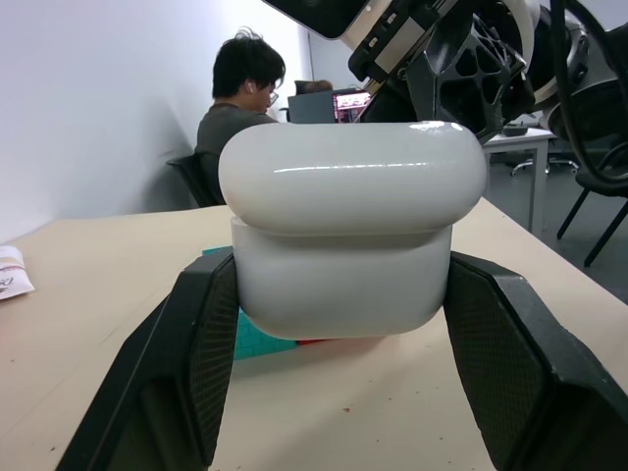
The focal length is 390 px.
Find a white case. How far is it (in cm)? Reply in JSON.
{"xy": [343, 255], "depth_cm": 8.4}
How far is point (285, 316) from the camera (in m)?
0.088
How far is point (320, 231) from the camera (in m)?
0.079
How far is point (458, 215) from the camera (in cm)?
8.0
